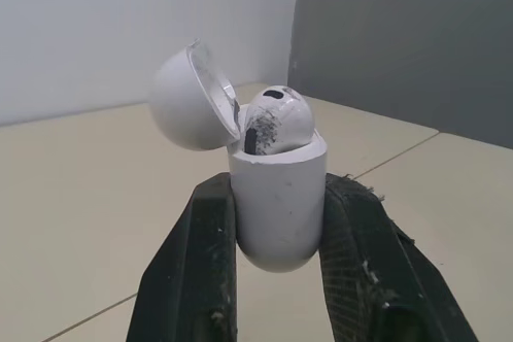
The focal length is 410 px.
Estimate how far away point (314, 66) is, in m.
0.89
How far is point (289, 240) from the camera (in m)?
0.08
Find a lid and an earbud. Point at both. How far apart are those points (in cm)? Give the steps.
Lid: pixel (195, 108), depth ≈ 7.3 cm
Earbud: pixel (279, 126), depth ≈ 7.7 cm
Difference in the image plane ≈ 1.6 cm
Depth difference = 7.7 − 7.3 = 0.4 cm
Distance = √(difference in the image plane² + depth difference²) = √(1.6² + 0.4²) = 1.6 cm
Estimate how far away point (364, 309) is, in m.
0.06
